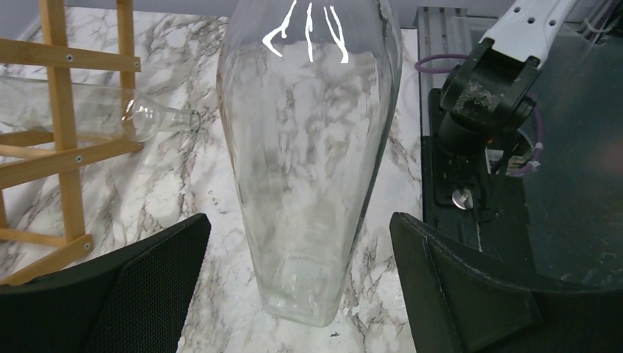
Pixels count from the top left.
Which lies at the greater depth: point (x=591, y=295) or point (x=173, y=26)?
Point (x=173, y=26)
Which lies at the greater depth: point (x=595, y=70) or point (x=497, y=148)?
Point (x=595, y=70)
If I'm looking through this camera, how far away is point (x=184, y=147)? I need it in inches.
17.9 inches
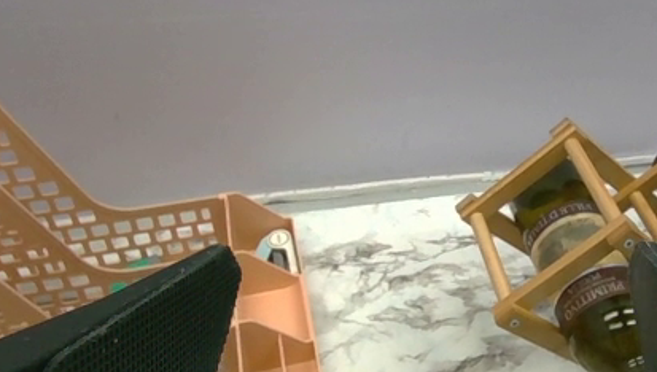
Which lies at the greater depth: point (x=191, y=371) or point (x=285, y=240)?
Point (x=285, y=240)
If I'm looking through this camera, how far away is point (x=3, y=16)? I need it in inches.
26.8 inches
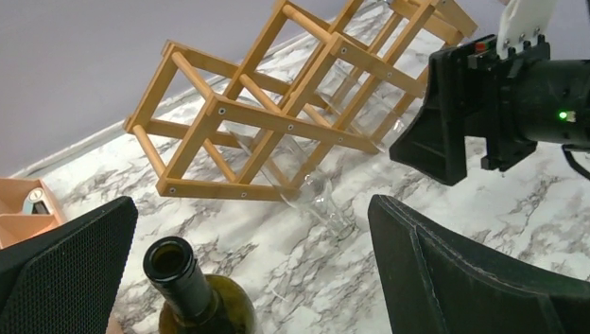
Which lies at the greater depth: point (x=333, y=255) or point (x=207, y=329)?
Point (x=333, y=255)
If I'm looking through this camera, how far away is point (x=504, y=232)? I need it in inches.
21.7 inches
